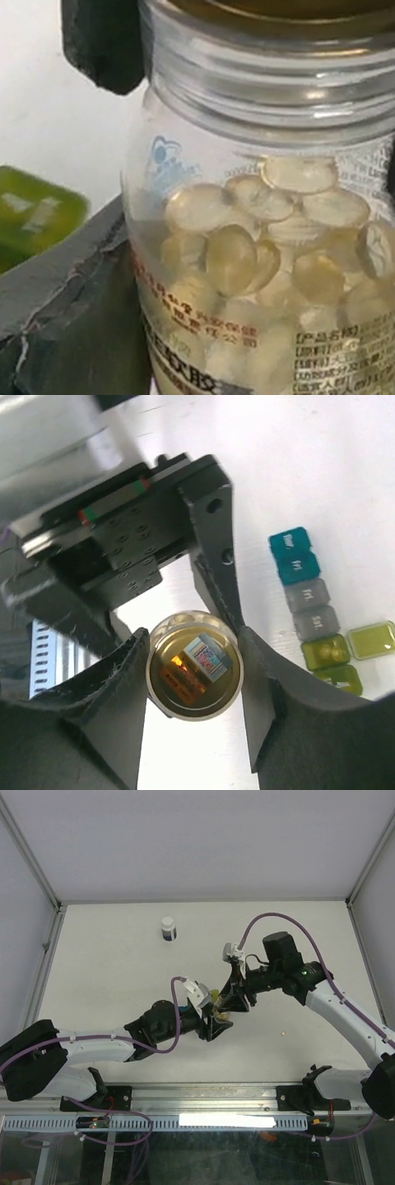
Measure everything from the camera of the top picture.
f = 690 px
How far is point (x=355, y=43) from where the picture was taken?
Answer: ~0.068 m
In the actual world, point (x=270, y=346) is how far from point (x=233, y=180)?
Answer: ~0.026 m
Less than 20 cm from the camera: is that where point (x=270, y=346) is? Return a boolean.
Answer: true
